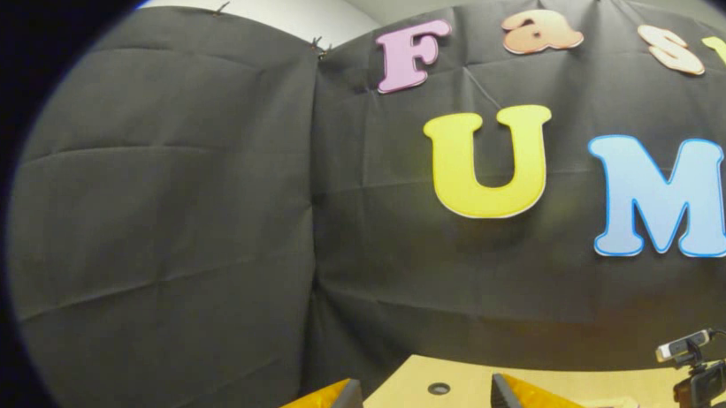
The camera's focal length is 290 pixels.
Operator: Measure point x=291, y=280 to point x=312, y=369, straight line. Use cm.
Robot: approx 44 cm
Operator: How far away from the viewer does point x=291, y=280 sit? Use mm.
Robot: Around 928 mm.
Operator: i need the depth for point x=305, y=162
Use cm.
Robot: About 104 cm.
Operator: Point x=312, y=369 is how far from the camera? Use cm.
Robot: 94 cm or so.
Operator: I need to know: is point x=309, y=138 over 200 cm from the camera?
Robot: No
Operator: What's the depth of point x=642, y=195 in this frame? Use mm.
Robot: I'd say 409 mm.
